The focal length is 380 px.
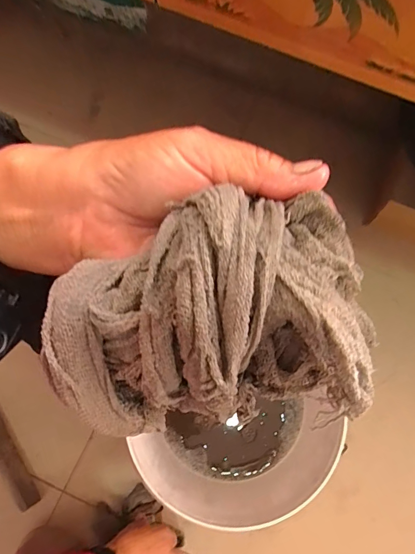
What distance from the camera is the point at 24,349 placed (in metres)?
0.663

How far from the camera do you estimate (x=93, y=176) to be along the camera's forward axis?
16.5 cm

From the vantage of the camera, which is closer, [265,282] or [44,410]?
[265,282]

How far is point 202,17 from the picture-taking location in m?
0.328

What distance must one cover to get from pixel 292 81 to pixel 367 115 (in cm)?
18.3

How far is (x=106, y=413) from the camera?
0.176 m

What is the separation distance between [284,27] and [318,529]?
0.700 metres

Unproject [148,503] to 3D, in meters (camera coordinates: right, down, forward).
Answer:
(-0.097, 0.376, 0.606)

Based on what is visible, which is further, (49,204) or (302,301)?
(49,204)

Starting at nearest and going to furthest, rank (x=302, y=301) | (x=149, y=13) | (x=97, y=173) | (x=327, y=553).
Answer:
(x=302, y=301) < (x=97, y=173) < (x=327, y=553) < (x=149, y=13)

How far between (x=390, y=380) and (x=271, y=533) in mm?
340

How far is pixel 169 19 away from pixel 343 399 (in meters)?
0.934

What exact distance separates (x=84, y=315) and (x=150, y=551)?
1.628 ft

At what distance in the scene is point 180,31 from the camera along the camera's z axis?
879mm

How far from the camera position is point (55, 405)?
675 mm

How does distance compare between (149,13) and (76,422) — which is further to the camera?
(149,13)

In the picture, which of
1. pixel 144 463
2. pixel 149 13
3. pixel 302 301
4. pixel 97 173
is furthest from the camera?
pixel 149 13

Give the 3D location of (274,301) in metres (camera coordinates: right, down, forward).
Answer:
(0.023, 0.009, 0.128)

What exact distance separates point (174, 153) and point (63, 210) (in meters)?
0.057

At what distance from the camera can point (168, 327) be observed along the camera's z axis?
0.458 ft

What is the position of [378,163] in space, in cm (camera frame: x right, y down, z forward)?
(34.0, -22.3, 74.8)

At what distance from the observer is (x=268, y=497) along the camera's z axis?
456 mm

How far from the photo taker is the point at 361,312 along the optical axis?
0.148 m
